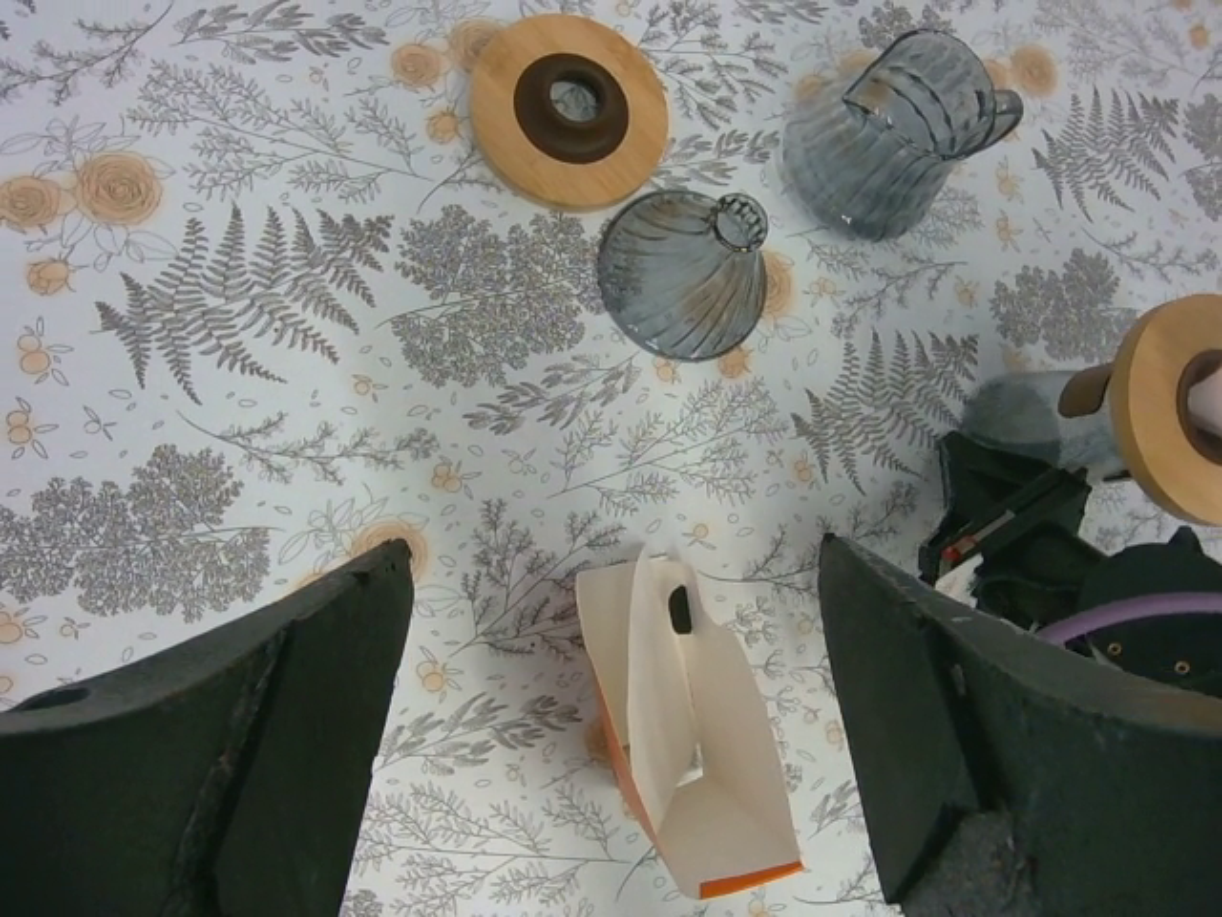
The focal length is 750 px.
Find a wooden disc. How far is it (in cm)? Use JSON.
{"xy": [569, 186], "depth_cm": 43.8}
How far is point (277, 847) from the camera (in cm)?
9.2
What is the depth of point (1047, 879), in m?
0.071
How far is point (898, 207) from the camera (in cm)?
45.5
